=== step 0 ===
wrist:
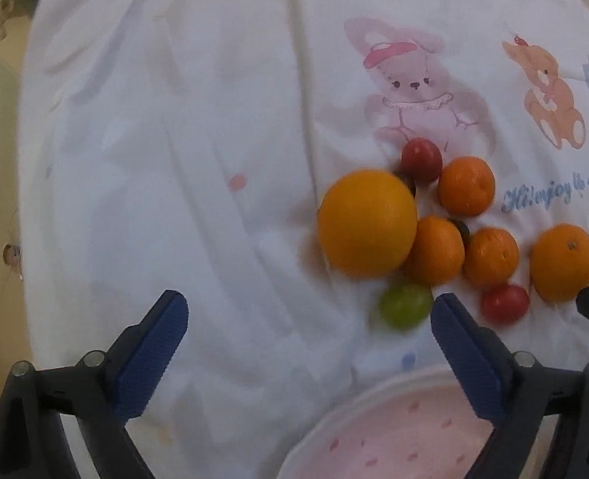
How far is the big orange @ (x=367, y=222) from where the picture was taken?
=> ~0.153m
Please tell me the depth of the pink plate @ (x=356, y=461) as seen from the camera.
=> ~0.166m
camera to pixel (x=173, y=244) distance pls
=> ~0.174m
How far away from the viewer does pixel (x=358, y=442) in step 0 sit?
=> ~0.168m
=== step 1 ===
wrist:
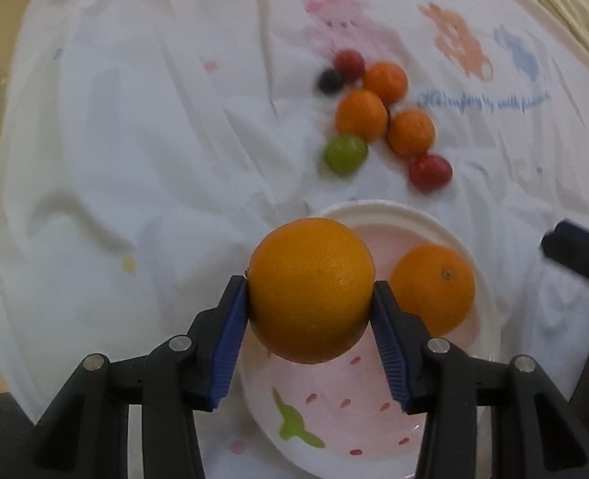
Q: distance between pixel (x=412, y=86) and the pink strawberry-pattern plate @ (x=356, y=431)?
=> ~0.308m
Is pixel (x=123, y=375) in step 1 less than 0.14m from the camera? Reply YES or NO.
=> YES
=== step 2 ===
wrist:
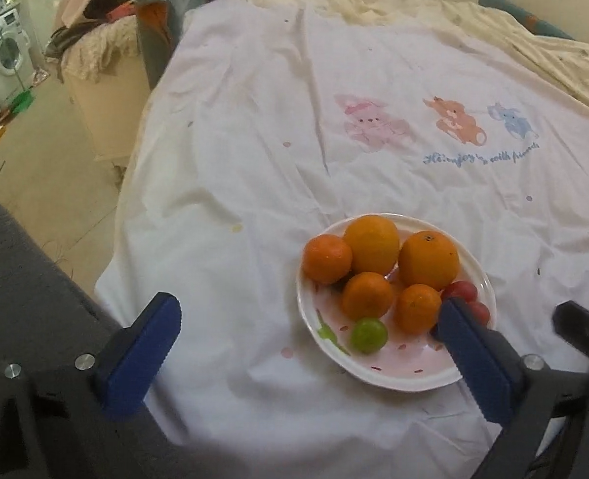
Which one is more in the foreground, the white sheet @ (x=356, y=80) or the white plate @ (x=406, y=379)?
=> The white plate
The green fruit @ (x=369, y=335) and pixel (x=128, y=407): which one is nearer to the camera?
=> Pixel (x=128, y=407)
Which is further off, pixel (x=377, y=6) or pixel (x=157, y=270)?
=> Pixel (x=377, y=6)
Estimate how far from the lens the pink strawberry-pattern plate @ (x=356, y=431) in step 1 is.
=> ~0.174m
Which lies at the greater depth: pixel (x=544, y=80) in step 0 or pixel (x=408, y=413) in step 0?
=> Pixel (x=544, y=80) in step 0
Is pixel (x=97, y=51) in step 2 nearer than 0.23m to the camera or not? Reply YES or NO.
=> NO
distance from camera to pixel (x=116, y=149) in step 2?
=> ~0.890m
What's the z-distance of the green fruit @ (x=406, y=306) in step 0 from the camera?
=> ~0.167m
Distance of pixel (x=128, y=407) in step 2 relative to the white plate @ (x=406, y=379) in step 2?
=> ~0.205m
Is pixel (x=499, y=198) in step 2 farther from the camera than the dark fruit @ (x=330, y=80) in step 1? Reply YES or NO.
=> YES
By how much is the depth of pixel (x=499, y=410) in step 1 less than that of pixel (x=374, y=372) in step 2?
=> 0.157m
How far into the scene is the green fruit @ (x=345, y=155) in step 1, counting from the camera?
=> ~0.212m
